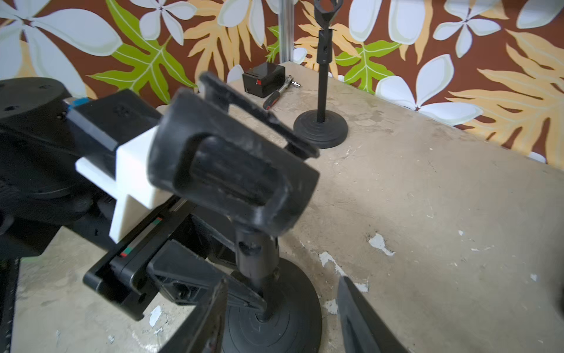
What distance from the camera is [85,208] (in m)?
0.151

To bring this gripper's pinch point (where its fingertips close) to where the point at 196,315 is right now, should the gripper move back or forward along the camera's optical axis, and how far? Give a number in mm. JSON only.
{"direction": "back", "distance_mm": 24}

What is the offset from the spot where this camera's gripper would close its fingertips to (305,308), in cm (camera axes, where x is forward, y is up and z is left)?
(10.4, -7.3, -2.5)

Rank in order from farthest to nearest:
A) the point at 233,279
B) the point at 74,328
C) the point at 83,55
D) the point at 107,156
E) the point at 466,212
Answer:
the point at 83,55 → the point at 466,212 → the point at 74,328 → the point at 233,279 → the point at 107,156

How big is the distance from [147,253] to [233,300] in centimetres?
6.5

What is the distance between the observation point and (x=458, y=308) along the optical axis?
0.208 meters

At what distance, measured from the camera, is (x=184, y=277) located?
125 mm

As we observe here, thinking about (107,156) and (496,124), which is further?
(496,124)

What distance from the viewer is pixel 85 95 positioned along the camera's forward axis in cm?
45.2

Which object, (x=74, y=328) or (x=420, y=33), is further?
(x=420, y=33)

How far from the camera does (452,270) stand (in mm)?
232

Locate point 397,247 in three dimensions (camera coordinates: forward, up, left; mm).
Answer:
(252, -85, -149)

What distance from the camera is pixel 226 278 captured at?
0.435 feet

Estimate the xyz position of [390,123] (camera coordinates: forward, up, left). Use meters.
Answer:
(0.427, 0.105, -0.236)

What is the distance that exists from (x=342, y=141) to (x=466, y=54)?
28.1 centimetres

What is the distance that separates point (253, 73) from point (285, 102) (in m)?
0.115

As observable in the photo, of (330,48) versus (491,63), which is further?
(491,63)

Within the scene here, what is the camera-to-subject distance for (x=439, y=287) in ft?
0.726

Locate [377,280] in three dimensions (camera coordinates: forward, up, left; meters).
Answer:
(0.228, -0.112, -0.112)

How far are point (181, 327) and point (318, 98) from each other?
14.47 inches

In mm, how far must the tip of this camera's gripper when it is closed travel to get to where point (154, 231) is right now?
100

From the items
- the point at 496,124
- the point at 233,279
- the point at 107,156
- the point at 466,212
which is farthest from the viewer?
the point at 496,124

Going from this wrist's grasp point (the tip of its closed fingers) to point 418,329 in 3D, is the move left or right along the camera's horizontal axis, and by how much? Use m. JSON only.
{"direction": "right", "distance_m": 0.137}

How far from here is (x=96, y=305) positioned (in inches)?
8.85

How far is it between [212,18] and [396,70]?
49.8 centimetres

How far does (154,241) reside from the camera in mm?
133

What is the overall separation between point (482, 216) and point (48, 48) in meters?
0.795
